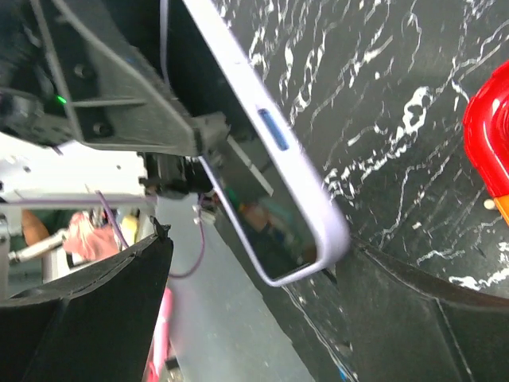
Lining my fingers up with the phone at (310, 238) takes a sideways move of 0.022 m to the right.
